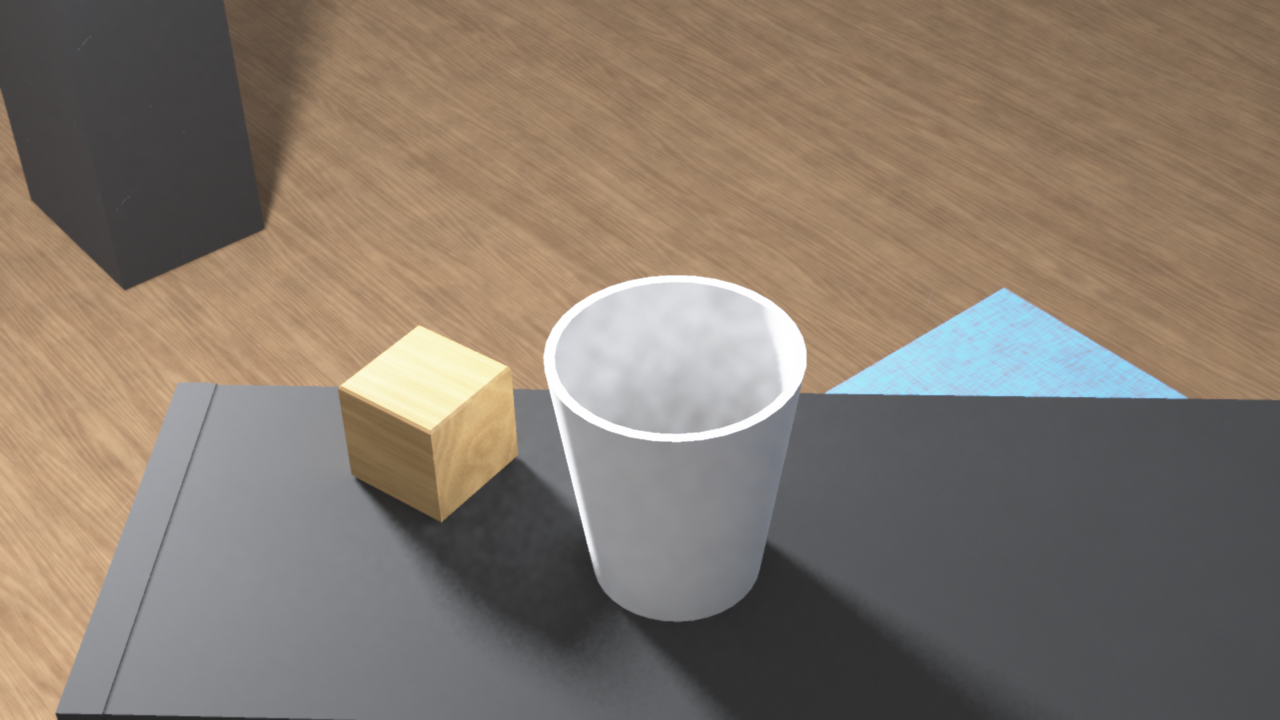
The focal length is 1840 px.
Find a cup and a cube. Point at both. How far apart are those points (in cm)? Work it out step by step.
Cup: at (675, 490), depth ≈ 53.7 cm
Cube: at (429, 422), depth ≈ 59.9 cm
Difference across the image ≈ 8.1 cm
Depth difference = 59.9 - 53.7 = 6.2 cm
Distance = √(difference across the image² + depth difference²) = √(8.1² + 6.2²) = 10.2 cm
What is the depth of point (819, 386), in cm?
247.6
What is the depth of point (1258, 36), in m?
3.18
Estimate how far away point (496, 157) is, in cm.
292.8
